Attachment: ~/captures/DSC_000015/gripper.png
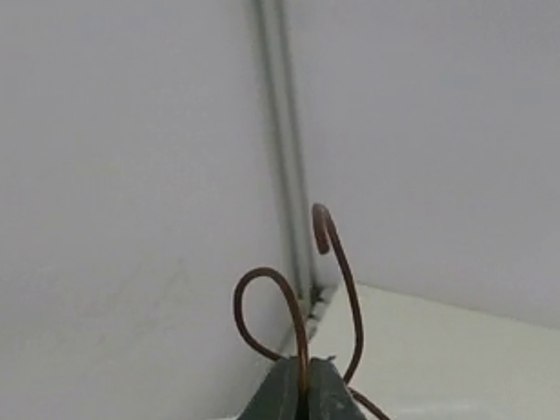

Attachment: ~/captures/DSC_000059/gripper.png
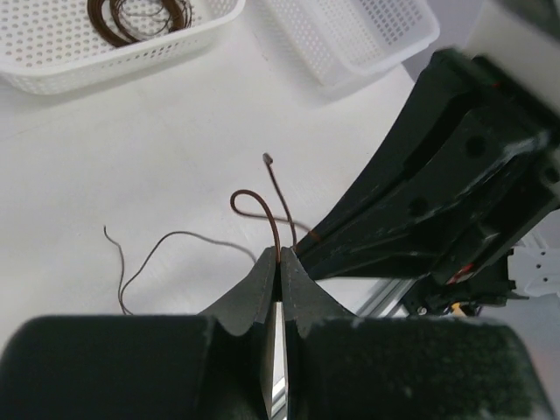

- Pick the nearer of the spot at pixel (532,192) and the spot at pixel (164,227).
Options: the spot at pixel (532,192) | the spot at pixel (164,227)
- the spot at pixel (532,192)
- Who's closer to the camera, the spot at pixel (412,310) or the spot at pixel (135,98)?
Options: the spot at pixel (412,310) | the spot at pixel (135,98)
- the spot at pixel (135,98)
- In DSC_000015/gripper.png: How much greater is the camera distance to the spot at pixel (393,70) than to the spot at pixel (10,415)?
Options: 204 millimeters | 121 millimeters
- 204 millimeters
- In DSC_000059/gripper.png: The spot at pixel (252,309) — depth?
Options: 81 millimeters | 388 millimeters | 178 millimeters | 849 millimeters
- 81 millimeters
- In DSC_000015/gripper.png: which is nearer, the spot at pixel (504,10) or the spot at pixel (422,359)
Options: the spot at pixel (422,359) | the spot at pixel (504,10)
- the spot at pixel (504,10)
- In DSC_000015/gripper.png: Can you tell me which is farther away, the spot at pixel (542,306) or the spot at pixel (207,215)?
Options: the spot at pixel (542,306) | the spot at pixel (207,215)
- the spot at pixel (542,306)
